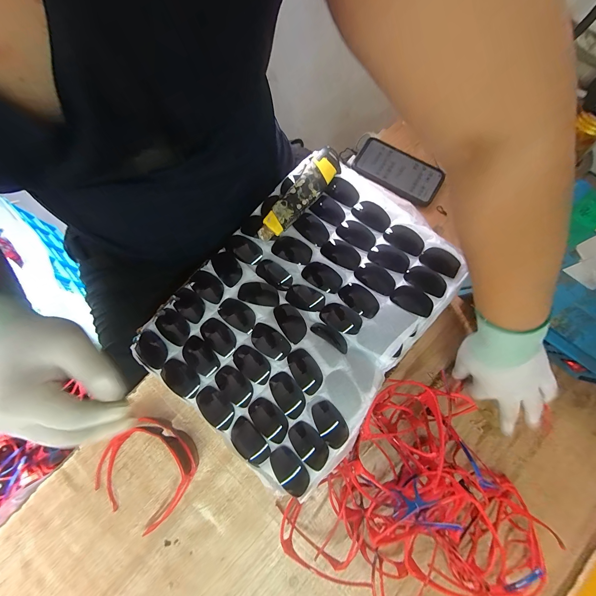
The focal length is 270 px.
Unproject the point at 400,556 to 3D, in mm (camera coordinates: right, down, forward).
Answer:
(151, 380, 397)

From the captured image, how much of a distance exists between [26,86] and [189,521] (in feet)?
1.738

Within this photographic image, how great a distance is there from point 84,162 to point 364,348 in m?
0.350

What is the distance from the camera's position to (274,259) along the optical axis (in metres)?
0.372

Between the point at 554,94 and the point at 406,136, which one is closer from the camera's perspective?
the point at 554,94

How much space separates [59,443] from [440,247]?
1.510 ft

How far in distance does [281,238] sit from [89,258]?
1.079 feet

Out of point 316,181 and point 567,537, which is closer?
point 316,181

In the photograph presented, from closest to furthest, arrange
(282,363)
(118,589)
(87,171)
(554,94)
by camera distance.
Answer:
1. (554,94)
2. (87,171)
3. (282,363)
4. (118,589)

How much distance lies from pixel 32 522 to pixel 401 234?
27.54 inches

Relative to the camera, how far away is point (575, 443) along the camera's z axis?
0.439 m

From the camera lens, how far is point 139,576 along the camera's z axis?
1.290ft

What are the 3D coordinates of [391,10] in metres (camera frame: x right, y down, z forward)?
(0.055, -0.169, 0.159)

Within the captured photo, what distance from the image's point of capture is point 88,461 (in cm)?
42.8

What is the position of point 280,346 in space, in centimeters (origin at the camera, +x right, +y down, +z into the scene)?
(-2.4, 6.6, 36.8)

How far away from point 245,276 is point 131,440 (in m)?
0.326

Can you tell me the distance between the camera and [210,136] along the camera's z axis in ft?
1.071

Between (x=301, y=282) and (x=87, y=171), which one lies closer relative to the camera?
(x=87, y=171)

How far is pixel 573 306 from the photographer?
1.220 ft

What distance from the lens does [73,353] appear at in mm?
223

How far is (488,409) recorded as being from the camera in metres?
0.440

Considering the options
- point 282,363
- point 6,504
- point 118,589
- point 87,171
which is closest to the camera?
point 87,171

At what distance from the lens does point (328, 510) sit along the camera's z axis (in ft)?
1.355
